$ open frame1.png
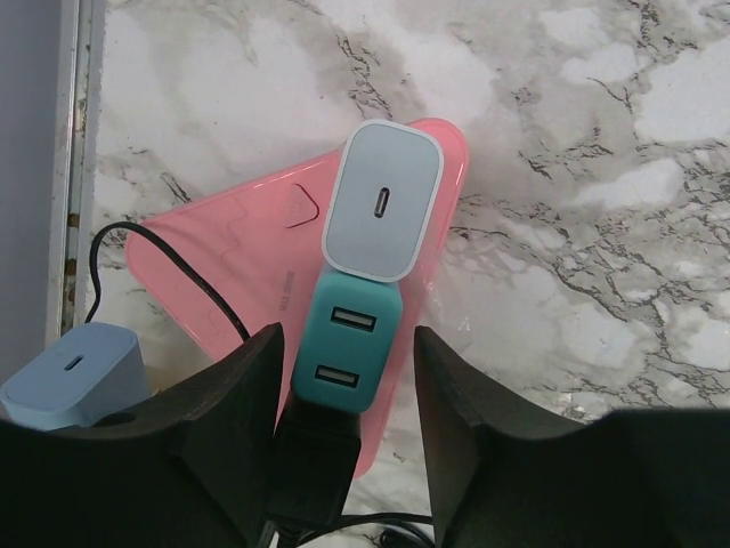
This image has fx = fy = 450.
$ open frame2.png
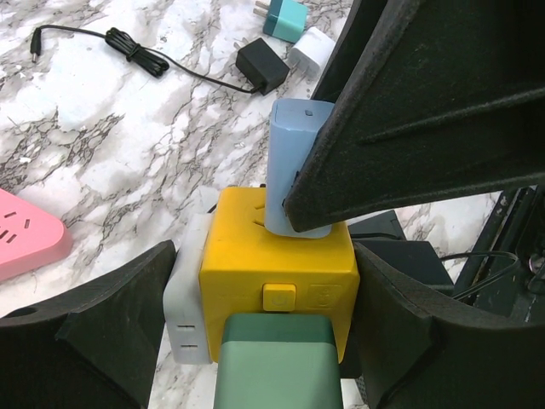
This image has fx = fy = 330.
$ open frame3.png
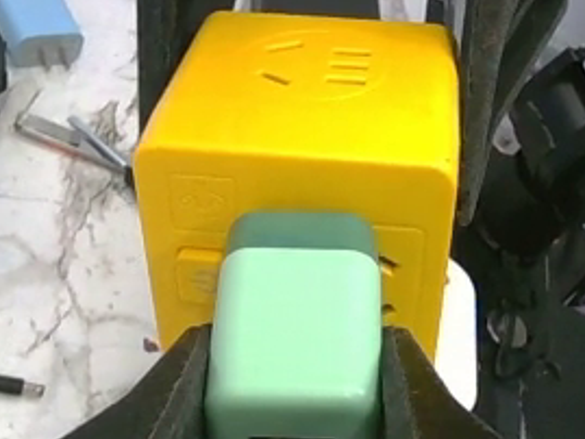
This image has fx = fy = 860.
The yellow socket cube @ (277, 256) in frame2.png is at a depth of 12 cm.
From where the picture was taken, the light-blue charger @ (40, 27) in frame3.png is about 52 cm away.
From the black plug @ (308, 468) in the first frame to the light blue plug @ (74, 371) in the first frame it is 9 cm.
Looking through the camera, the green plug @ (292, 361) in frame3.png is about 12 cm away.
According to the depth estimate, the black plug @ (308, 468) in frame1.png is 13 cm from the camera.
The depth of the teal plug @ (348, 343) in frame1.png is 13 cm.
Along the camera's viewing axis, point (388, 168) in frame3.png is 15 cm out.
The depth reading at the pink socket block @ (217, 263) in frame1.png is 16 cm.
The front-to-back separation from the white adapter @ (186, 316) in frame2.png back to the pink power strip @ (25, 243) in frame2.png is 11 cm.
